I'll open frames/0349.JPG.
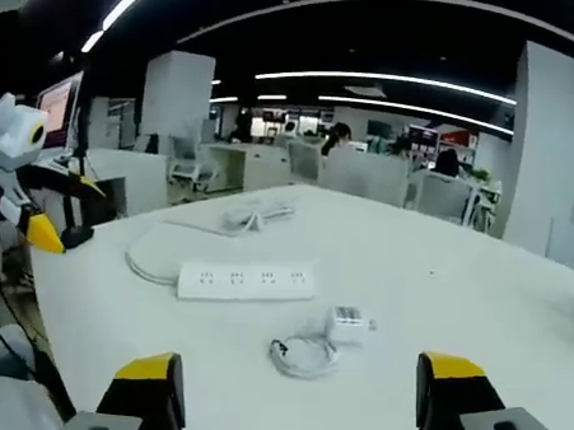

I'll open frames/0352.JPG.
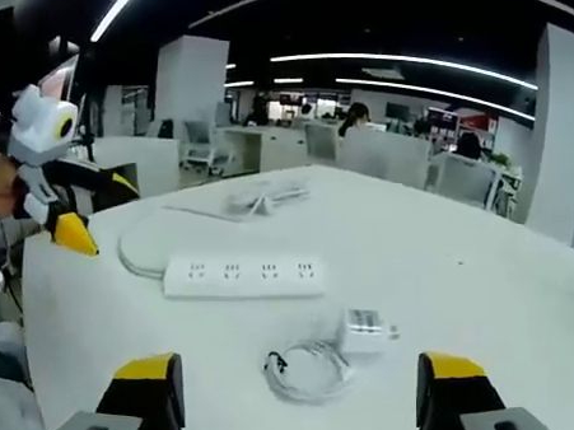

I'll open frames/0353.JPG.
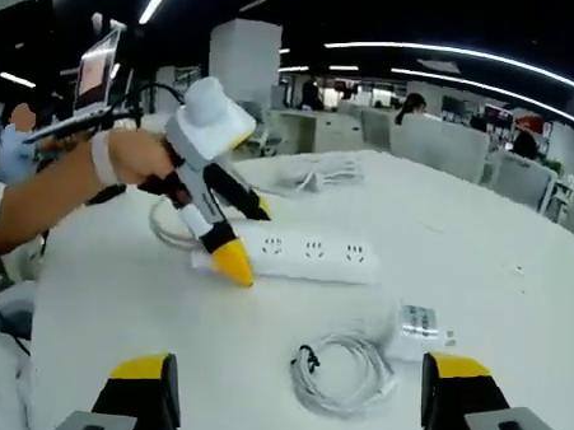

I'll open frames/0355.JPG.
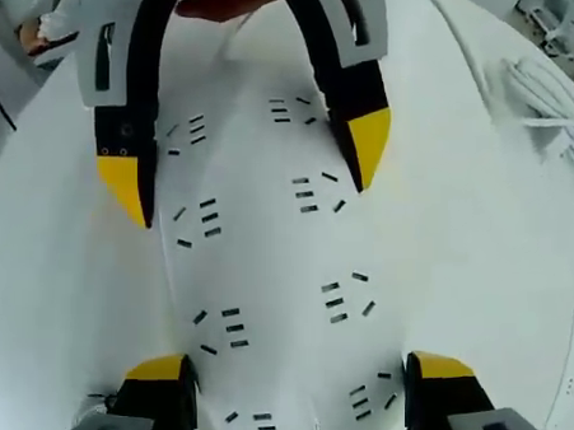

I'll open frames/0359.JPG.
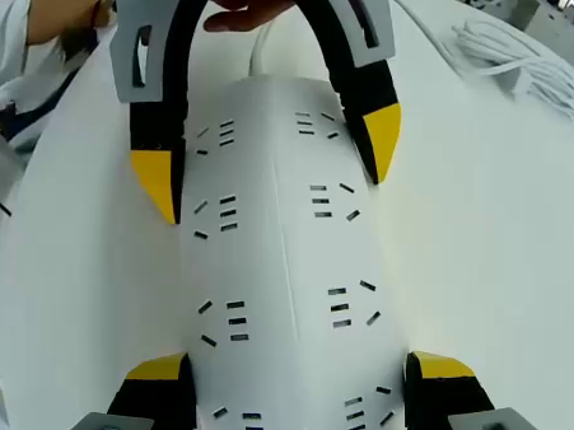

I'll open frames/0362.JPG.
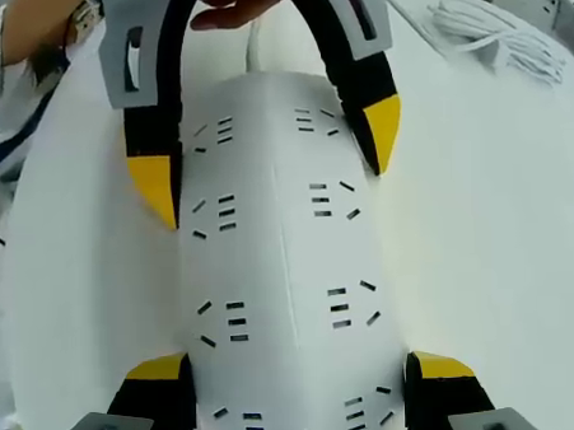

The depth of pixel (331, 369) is 88 millimeters.
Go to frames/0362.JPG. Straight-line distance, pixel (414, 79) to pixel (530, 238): 152 millimeters.
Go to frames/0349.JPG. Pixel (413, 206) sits 1994 millimeters from the camera.
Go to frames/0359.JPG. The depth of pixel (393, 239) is 137 millimeters.
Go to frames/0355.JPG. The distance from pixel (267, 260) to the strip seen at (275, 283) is 10 millimeters.
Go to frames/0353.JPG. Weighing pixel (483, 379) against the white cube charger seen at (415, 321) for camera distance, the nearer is pixel (483, 379).
